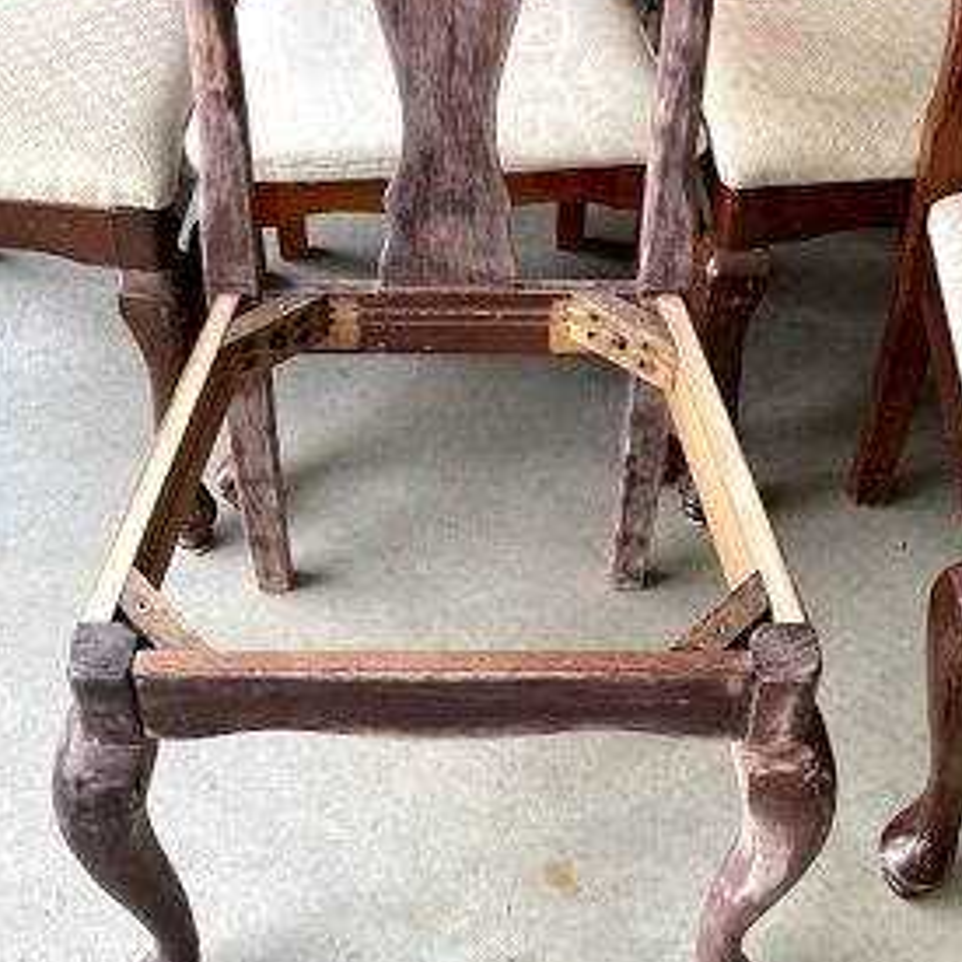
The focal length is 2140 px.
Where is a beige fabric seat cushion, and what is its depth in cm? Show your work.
Position in the image: (362, 99)
Edge pixels: (246, 75), (652, 78)
Size in the image = √((652 − 246)² + (78 − 75)²) = 406 px
Physical size ≈ 37.5 cm
Distance from the camera = focal length × physical size ÷ size in the image = 2140 × 37.5 ÷ 406 = 197.7 cm
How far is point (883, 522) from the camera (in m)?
2.20
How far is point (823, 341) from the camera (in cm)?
248.9
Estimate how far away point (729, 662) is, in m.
1.50
